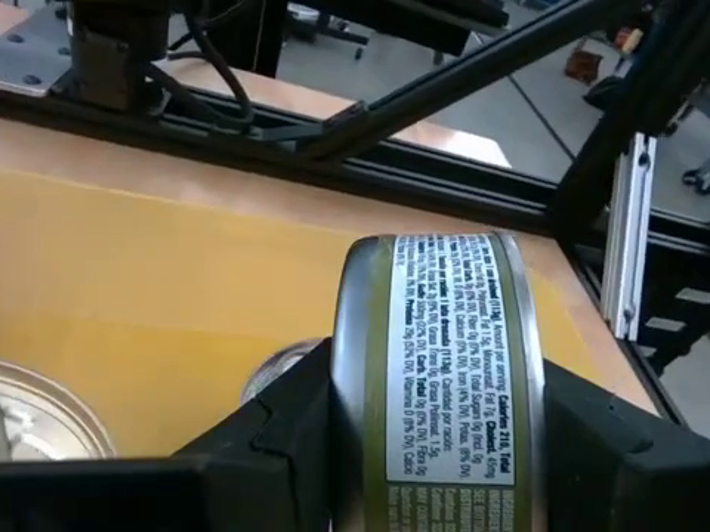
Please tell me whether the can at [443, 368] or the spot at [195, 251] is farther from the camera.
The spot at [195, 251]
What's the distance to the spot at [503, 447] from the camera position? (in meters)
0.072 m
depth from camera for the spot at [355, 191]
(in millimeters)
360 mm
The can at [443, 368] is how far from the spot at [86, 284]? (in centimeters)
17.7 cm
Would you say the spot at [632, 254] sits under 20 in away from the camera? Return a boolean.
True
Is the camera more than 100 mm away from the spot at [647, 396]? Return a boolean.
True
